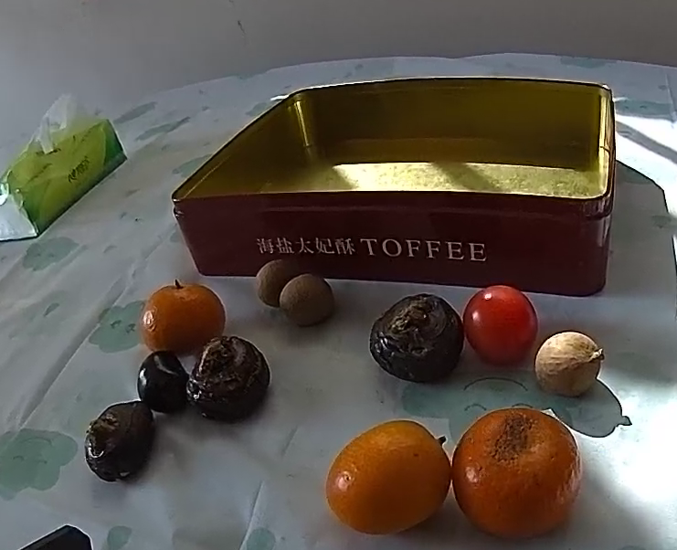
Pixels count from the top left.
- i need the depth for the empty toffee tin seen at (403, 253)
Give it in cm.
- 26.9 cm
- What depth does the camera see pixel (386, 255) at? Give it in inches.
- 10.8 in
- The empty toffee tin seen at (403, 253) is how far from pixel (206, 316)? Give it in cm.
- 9.7 cm
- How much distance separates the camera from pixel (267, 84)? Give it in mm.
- 661 mm
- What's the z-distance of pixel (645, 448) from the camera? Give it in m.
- 0.172 m
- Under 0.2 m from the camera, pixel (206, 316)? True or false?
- False
